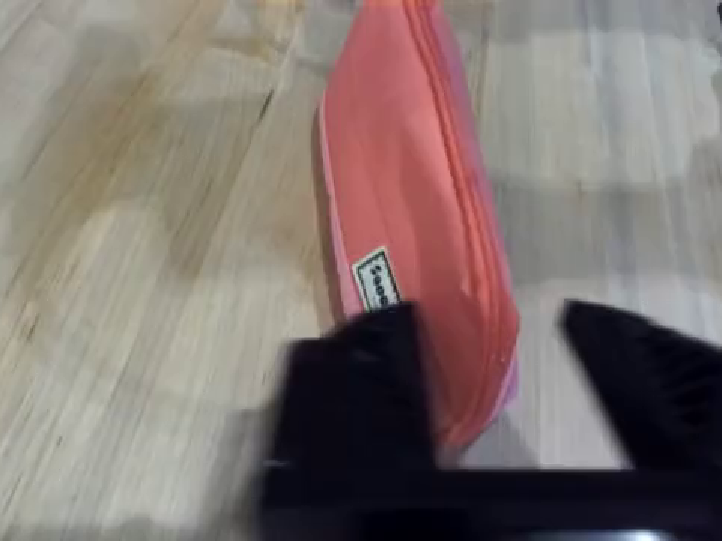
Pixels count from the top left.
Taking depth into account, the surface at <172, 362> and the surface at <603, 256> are 0.261 m apart.
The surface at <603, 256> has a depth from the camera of 0.342 m.
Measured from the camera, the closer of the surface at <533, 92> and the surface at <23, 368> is the surface at <23, 368>.
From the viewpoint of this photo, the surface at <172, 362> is 0.239 m away.
